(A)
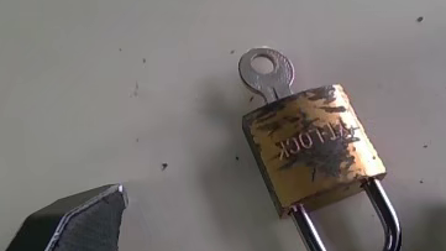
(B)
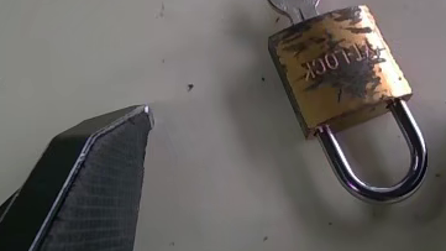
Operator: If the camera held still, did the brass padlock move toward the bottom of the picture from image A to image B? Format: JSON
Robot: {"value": "no"}
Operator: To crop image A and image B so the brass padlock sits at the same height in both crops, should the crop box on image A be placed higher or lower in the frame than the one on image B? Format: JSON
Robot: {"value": "lower"}
